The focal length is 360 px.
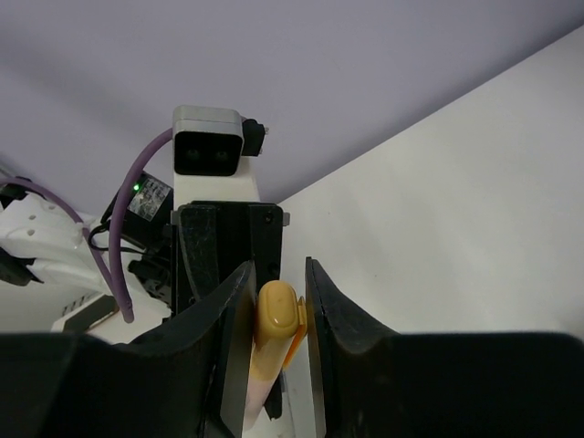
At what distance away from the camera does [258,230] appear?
0.224 meters

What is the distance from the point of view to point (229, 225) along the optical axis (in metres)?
0.222

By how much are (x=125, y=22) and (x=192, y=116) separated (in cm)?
39.0

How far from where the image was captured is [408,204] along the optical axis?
0.543 meters

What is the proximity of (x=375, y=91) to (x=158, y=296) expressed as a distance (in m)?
0.483

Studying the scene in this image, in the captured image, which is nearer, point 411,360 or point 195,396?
point 411,360

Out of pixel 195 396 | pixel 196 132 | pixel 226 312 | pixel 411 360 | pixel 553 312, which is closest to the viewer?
pixel 411 360

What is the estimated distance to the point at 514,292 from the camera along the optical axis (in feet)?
1.278

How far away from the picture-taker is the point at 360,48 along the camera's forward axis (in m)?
0.573

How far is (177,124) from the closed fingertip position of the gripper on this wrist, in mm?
116

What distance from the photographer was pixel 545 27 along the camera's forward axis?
0.588 meters

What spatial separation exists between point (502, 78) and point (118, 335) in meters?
0.843

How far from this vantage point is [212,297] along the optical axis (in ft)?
0.335

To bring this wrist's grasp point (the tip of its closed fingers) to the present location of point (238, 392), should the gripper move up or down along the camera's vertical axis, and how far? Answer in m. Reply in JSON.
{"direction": "down", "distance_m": 0.028}

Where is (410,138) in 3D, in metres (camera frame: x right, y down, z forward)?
(0.206, -0.147, 0.635)

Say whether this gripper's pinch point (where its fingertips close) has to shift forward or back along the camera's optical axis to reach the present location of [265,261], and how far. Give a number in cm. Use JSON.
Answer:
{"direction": "forward", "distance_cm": 7.1}

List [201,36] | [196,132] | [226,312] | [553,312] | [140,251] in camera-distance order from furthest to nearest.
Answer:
[201,36] > [553,312] > [140,251] > [196,132] > [226,312]

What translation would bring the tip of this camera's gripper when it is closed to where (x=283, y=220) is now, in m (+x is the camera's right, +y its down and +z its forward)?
(-0.002, -0.020, 0.094)

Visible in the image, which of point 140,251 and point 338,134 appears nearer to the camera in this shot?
point 140,251

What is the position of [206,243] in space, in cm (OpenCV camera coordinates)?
(-5.0, 1.2, 20.7)

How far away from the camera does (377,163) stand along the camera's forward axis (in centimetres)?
64.0

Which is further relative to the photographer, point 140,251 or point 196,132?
point 140,251

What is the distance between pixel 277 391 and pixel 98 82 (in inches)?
21.40

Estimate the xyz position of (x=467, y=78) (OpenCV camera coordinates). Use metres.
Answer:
(0.306, -0.251, 0.628)

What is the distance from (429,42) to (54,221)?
0.591 metres

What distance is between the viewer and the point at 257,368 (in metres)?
0.136

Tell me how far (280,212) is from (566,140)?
1.483 feet
